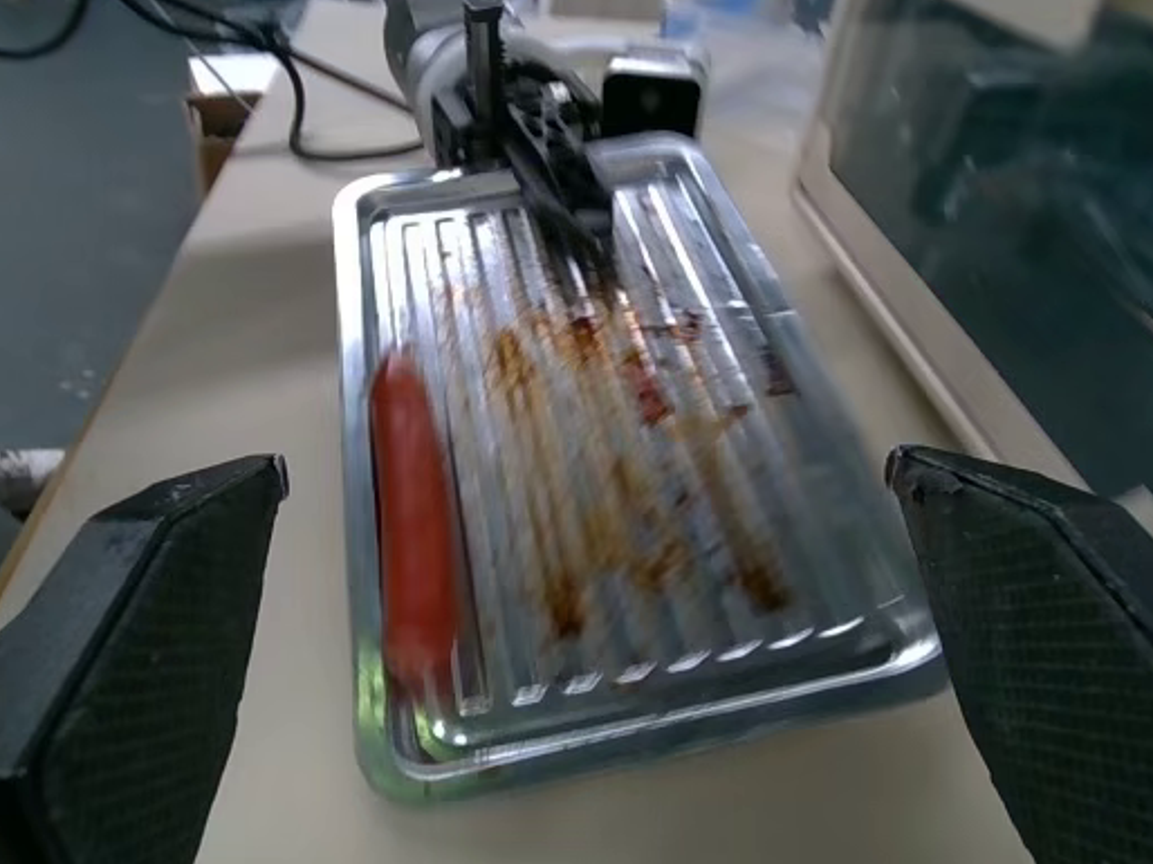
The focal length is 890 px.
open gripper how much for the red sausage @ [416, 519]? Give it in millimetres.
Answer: 20 mm
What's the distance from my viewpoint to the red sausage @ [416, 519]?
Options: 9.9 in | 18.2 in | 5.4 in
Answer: 9.9 in
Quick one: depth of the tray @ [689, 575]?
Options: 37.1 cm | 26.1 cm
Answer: 26.1 cm
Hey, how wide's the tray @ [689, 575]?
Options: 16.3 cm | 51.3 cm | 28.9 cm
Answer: 16.3 cm
